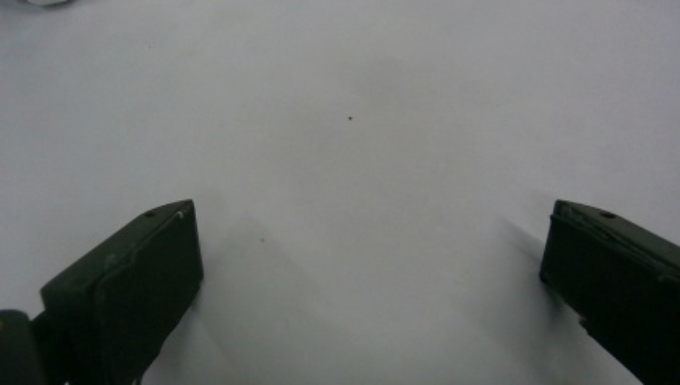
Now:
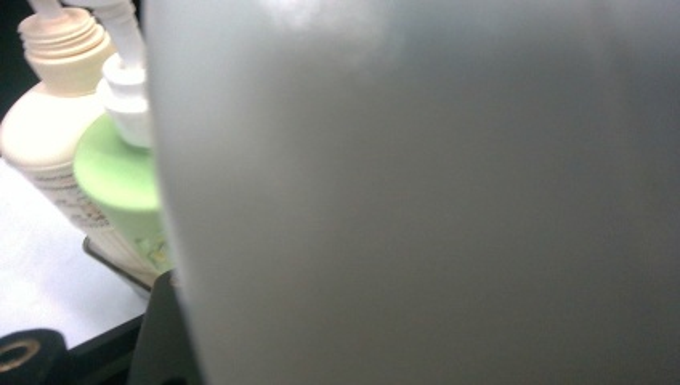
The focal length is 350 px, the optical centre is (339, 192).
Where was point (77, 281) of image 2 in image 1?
out of view
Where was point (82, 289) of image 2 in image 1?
out of view
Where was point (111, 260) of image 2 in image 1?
out of view
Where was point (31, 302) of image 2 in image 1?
out of view
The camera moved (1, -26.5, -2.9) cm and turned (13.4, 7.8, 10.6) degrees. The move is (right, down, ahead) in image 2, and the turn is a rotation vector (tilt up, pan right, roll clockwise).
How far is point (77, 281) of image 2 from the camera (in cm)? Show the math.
Same point in image 1: out of view, so can't triangulate
Estimated depth ≈ 30.2 cm
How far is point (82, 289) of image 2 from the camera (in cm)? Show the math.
Same point in image 1: out of view, so can't triangulate
Estimated depth ≈ 29.8 cm
